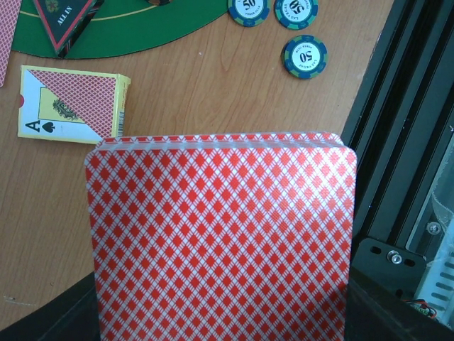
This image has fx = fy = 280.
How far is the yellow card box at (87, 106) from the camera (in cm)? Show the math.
Physical size ~ 9.3 cm
Edge pixels: (20, 101), (124, 110)
Apparent size = sqrt((124 - 20)**2 + (110 - 101)**2) = 104 px
Depth = focal length * physical size / apparent size = 280 * 9.3 / 104 = 25.0 cm
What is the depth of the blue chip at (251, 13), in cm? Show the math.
Physical size ~ 3.6 cm
Edge pixels: (230, 13), (268, 13)
Apparent size = 268 - 230 = 38 px
Depth = focal length * physical size / apparent size = 280 * 3.6 / 38 = 26.5 cm
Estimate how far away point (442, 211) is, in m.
0.267
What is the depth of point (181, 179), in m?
0.067
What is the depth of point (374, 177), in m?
0.272
